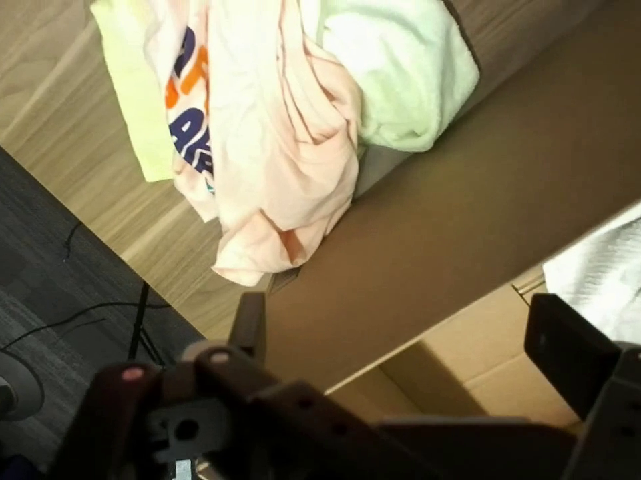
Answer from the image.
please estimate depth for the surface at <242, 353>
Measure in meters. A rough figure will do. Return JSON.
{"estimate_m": 0.12}
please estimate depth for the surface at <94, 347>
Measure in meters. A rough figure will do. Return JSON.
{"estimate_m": 1.57}
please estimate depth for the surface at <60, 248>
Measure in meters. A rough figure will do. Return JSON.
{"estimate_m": 1.42}
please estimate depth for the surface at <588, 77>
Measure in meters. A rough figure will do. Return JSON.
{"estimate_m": 0.30}
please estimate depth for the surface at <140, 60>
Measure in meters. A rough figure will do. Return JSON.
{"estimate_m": 0.44}
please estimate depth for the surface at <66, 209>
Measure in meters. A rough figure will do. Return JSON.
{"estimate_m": 1.37}
